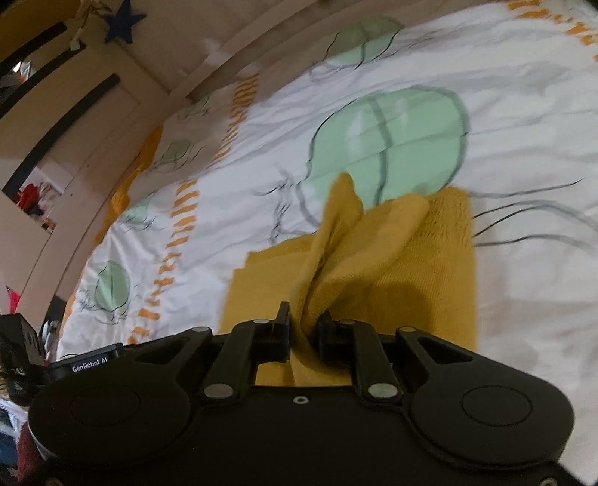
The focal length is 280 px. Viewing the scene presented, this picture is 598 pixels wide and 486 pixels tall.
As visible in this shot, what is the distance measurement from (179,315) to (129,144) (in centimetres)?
92.1

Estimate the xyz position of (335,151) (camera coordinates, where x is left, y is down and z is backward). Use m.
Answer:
(-0.045, -0.127, -0.363)

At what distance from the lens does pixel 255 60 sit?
0.896 m

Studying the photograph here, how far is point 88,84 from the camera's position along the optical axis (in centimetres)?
75.6

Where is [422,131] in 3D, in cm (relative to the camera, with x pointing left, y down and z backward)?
(-13.3, -12.5, -27.1)

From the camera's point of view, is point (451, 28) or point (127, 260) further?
point (127, 260)

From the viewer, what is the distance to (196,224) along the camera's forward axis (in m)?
0.515

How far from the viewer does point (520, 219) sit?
0.543ft

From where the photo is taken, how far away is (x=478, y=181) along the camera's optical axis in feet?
0.680

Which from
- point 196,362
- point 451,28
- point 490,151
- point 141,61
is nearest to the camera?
point 196,362

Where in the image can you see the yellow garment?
(411,261)

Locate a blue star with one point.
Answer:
(123, 20)

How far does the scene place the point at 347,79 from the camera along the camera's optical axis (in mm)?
483

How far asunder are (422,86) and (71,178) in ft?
3.595

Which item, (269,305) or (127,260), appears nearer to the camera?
(269,305)

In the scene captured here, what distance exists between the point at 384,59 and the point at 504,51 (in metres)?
0.229

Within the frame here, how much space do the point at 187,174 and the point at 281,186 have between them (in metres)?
0.400

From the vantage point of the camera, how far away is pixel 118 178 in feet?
2.898

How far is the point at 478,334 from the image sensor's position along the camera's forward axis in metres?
0.150
